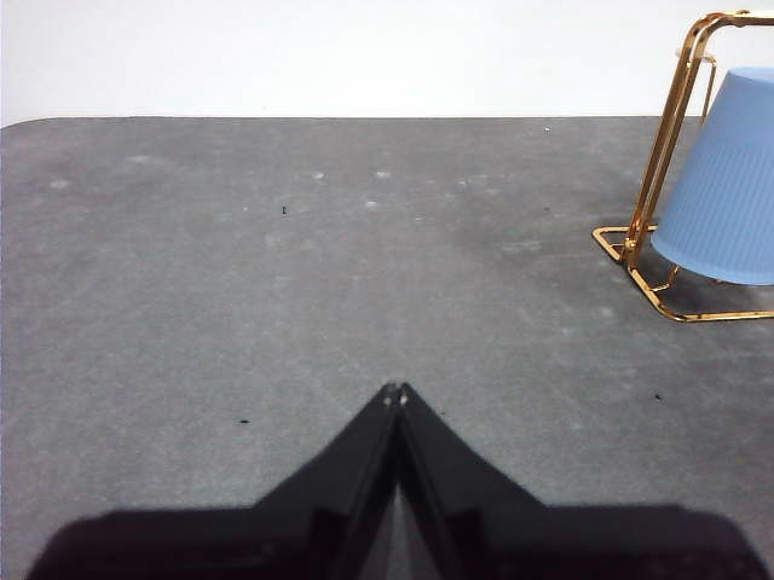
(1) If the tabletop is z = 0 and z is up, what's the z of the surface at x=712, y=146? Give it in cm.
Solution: Relative to the tabletop, the height of the surface at x=712, y=146 is 11.0 centimetres.
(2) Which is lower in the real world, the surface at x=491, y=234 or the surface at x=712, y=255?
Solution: The one that's lower is the surface at x=491, y=234.
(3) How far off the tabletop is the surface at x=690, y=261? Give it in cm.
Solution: Measured up from the tabletop, the surface at x=690, y=261 is at 4.8 centimetres.
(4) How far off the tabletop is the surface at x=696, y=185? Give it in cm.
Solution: The surface at x=696, y=185 is 8.8 centimetres above the tabletop.
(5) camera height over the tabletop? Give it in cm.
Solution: The camera is 21.0 centimetres above the tabletop.
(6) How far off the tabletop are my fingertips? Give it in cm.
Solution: To bring its tips level with the tabletop, the hand must descend 11.4 centimetres.
